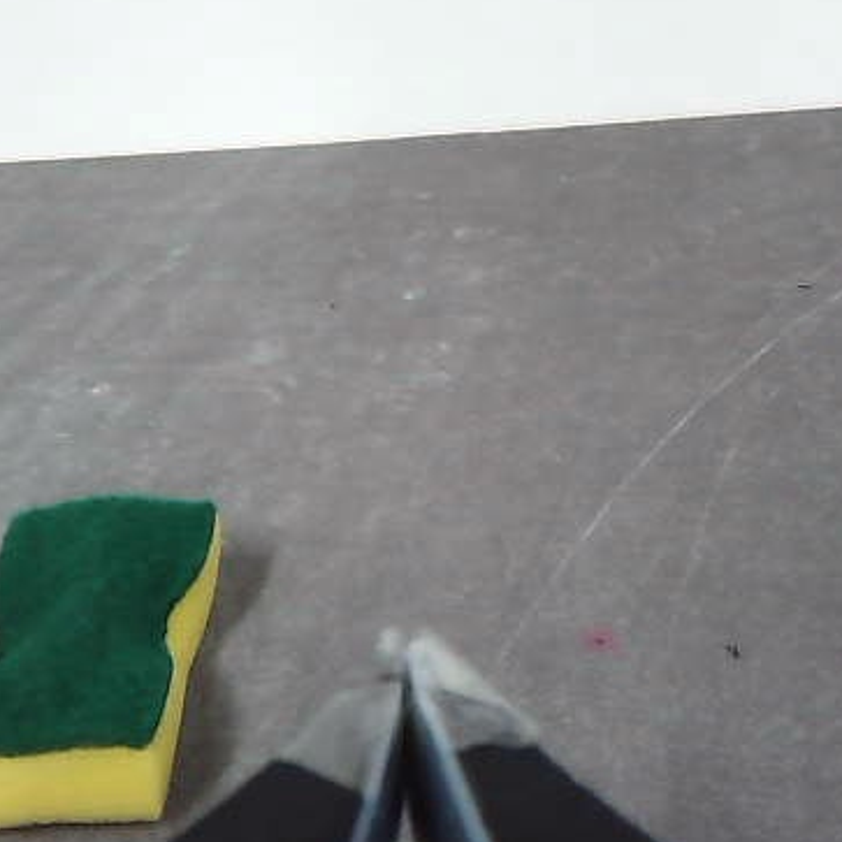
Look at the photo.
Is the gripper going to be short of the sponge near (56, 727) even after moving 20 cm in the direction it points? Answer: No
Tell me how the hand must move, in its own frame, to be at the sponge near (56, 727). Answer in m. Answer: Left: 0.085 m; down: 0.080 m; forward: 0.100 m
